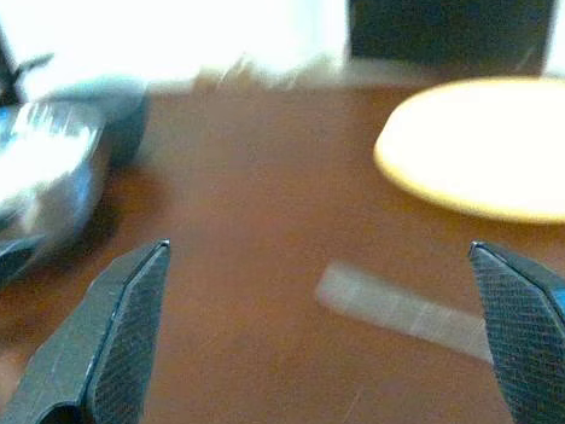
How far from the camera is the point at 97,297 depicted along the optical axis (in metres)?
0.08

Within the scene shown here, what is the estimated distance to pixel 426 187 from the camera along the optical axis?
1.032ft

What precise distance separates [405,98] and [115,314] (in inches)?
17.90

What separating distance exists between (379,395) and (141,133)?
31.6cm

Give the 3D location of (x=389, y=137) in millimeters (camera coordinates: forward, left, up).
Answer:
(375, -83, 59)

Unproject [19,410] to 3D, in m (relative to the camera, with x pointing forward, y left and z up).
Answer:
(0.063, 0.034, -0.026)

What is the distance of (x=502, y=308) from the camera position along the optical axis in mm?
96

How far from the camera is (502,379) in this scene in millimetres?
97

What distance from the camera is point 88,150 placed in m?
0.29

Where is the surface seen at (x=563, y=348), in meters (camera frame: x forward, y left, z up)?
(0.075, -0.043, -0.021)

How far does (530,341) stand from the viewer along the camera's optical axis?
8.6 cm

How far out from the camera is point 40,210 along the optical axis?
0.850 feet

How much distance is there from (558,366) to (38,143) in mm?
330

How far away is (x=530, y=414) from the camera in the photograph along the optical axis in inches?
3.33

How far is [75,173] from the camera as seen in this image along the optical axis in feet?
0.90

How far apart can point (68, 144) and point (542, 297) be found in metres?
0.30

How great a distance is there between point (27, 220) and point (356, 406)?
19.0 cm
